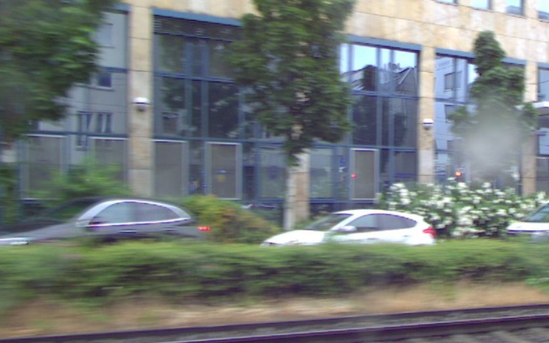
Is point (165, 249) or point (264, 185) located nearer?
point (165, 249)

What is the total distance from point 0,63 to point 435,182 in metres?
11.8

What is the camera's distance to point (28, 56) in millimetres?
15674

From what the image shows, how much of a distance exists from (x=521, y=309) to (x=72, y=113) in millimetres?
14079

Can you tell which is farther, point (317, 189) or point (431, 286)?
point (317, 189)

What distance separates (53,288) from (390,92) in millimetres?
17189

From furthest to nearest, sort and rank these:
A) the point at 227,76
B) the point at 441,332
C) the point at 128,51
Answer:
the point at 227,76 → the point at 128,51 → the point at 441,332

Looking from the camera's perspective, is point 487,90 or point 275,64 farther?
point 487,90

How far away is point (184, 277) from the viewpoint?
8.53 metres

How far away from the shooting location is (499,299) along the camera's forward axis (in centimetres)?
982

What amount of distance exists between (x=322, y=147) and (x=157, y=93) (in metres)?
5.51

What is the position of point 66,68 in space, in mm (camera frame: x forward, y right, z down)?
(15410, -4322, -2064)

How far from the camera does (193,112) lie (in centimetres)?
2095

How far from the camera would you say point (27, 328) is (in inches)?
283

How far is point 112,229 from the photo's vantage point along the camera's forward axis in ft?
28.3

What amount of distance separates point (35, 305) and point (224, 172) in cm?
1353

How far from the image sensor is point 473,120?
21.1m

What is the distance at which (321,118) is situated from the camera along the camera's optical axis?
60.0ft

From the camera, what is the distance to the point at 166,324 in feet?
25.4

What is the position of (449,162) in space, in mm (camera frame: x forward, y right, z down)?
(24594, 6311, -340)

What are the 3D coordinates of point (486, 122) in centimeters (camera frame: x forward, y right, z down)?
(2077, 649, -145)

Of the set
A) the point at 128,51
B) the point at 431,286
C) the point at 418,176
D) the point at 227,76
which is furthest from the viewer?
the point at 418,176

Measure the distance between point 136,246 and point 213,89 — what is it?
13140 mm
